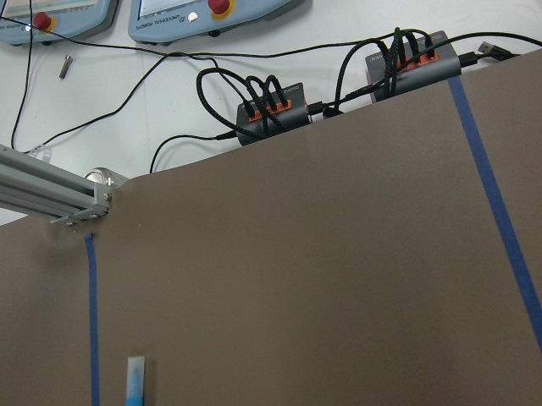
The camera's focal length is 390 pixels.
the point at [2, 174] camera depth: 32 centimetres
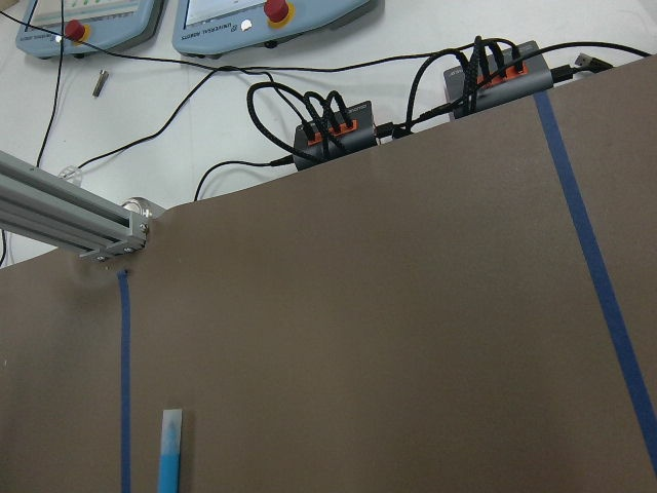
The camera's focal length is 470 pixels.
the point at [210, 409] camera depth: 40 centimetres
